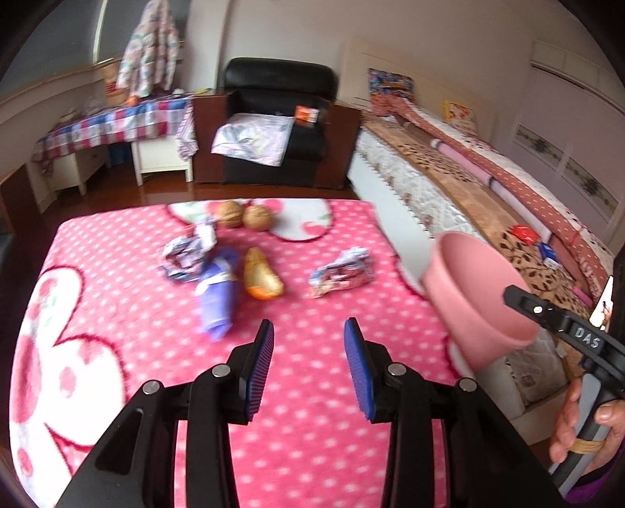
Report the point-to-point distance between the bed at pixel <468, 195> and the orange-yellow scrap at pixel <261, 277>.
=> About 0.69 metres.
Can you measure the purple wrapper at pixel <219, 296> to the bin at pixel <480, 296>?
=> About 0.45 metres.
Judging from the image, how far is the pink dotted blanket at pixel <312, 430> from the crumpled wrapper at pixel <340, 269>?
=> About 0.16 metres.
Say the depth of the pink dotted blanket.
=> About 0.15 metres.
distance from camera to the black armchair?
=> About 1.28 metres.
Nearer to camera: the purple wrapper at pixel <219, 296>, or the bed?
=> The purple wrapper.
